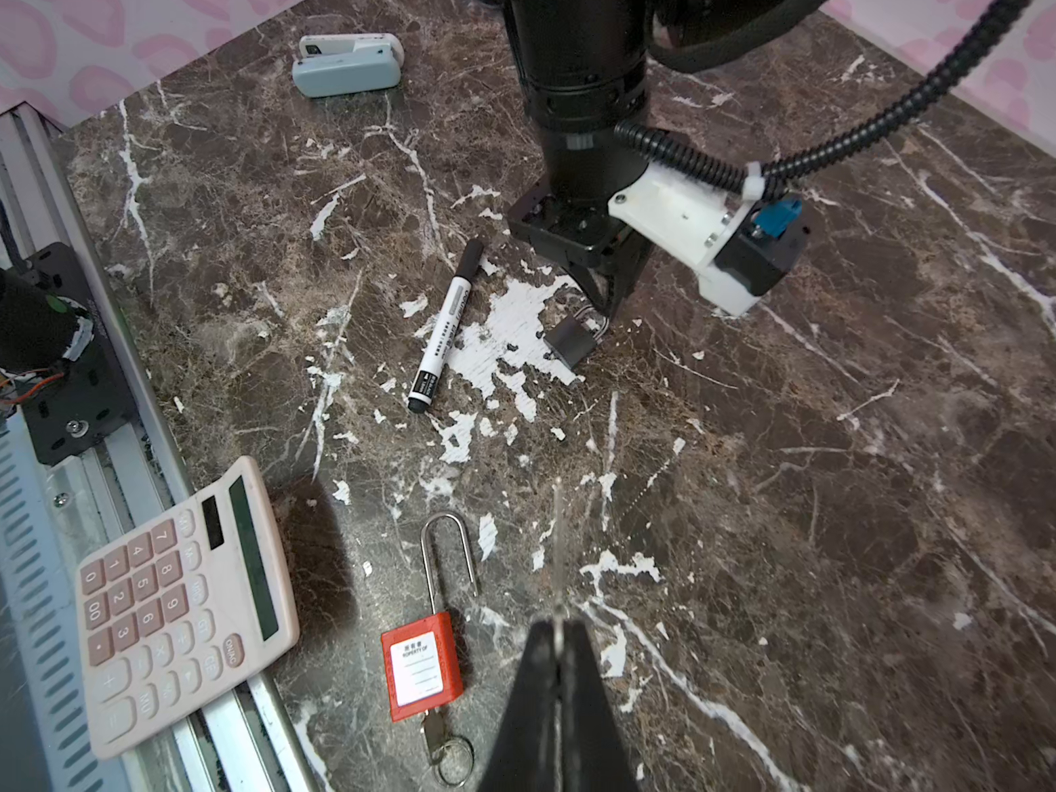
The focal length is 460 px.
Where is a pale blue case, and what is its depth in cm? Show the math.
Pixel: (361, 70)
Edges: (292, 79), (399, 65)
Span in the image = sqrt((399 - 292)**2 + (79 - 65)**2) = 108 px
Real span ~ 10.6 cm
Depth = focal length * real span / span in the image = 460 * 10.6 / 108 = 45.1 cm
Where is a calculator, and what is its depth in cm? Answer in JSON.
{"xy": [189, 620], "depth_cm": 28.3}
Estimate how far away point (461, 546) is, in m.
0.311
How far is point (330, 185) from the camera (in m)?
0.428
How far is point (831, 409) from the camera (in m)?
0.325
